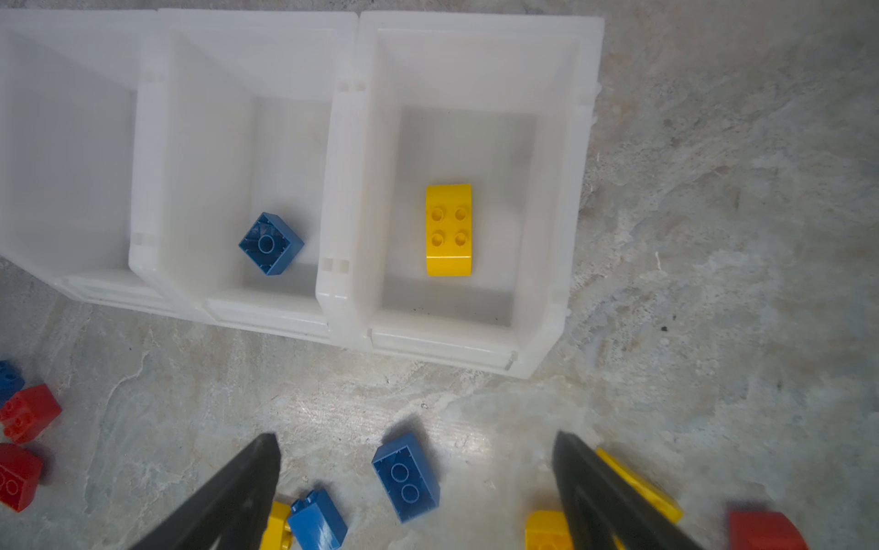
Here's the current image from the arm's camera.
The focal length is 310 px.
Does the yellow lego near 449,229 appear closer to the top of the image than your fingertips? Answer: yes
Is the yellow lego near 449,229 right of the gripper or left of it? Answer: right
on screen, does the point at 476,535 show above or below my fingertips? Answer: below
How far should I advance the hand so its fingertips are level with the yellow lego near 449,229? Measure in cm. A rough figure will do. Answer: ~14 cm
